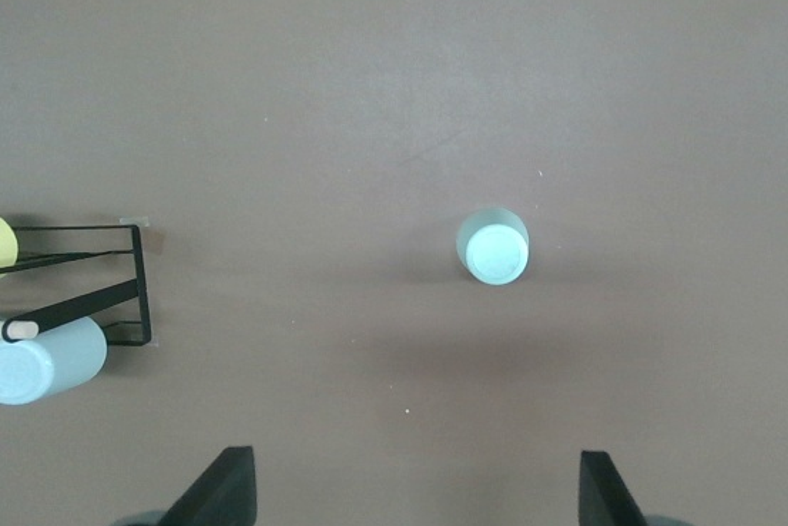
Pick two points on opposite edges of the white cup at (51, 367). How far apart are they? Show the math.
Physical span ≈ 5.3 cm
Endpoints: (42, 332), (58, 391)
Apparent span = sqrt((58 - 42)^2 + (391 - 332)^2) = 61 px
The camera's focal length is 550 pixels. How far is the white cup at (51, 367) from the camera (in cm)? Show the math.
Depth = focal length * physical span / apparent span = 550 * 5.3 / 61 = 47.8 cm
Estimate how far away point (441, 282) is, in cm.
59.1
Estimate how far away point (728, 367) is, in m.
0.606
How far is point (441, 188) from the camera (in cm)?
57.4
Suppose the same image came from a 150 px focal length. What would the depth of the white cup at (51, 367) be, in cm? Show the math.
Depth = focal length * physical span / apparent span = 150 * 5.3 / 61 = 13.0 cm
